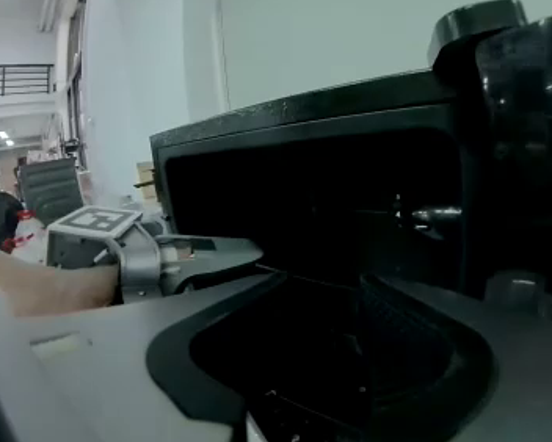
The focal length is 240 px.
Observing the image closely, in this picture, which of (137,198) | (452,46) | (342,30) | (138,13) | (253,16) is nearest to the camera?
(452,46)

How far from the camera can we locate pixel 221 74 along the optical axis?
0.994m

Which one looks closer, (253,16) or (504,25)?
(504,25)

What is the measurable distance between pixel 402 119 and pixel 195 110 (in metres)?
1.042

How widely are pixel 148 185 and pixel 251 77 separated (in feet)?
2.342

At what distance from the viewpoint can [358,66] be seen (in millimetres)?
609

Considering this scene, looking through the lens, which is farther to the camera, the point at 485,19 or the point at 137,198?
the point at 137,198

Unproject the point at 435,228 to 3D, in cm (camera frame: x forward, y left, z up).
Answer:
(15.0, -11.4, -1.0)

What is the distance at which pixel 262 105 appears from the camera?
156mm

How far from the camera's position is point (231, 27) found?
0.875 metres

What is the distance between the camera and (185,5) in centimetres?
78.4

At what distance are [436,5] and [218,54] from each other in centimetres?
95.9

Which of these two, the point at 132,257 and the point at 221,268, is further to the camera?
the point at 221,268

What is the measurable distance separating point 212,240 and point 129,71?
5.217 feet

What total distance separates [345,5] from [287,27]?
24.8cm

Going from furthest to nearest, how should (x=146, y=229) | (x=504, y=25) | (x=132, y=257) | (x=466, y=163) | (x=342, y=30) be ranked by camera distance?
(x=342, y=30) > (x=146, y=229) > (x=132, y=257) > (x=466, y=163) > (x=504, y=25)

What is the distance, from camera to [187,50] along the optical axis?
860mm

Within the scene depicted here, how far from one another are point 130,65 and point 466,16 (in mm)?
1726

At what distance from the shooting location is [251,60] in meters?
0.867

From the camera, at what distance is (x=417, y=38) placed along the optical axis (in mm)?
461

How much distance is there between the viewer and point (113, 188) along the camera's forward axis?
1.932 m

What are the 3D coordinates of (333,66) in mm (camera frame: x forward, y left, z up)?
(660, -175, 511)

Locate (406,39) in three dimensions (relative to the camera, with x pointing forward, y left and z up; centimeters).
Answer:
(48.2, -36.5, 51.8)
